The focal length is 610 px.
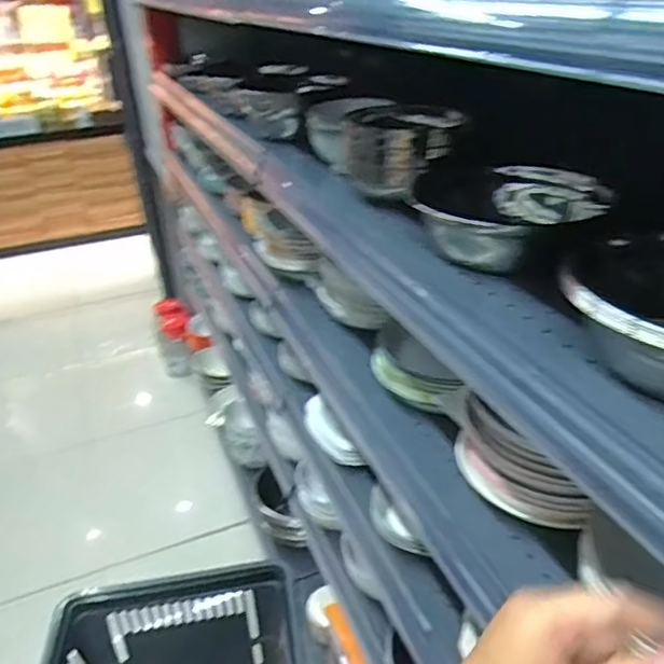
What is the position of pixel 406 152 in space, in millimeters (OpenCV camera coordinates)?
(88, -210, 712)

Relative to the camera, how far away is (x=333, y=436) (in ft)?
3.285

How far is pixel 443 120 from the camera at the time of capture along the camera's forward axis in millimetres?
755

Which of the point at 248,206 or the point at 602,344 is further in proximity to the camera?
the point at 248,206

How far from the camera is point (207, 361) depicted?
2045 millimetres

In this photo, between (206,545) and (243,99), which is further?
(206,545)

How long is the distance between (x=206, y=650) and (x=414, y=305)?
62.9cm

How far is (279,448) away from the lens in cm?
133.5

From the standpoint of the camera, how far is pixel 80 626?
2.630 ft

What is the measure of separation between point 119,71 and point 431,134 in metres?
1.984

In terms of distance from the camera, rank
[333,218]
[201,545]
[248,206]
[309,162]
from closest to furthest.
[333,218], [309,162], [248,206], [201,545]

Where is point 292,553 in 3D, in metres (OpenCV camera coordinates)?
(-0.099, 0.560, 1.538)

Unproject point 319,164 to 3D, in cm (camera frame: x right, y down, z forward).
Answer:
(-1.9, -25.3, 91.8)

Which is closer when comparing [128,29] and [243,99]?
[243,99]

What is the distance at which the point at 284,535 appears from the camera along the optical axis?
1.496 metres

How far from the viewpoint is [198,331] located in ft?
6.672

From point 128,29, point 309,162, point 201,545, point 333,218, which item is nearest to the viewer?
point 333,218

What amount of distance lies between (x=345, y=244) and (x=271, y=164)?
0.304 m

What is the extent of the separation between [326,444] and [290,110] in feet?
1.918

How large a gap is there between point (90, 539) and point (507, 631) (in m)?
2.584

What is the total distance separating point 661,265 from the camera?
18.23 inches

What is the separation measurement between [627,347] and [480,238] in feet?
0.673

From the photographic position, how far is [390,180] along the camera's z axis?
744 mm
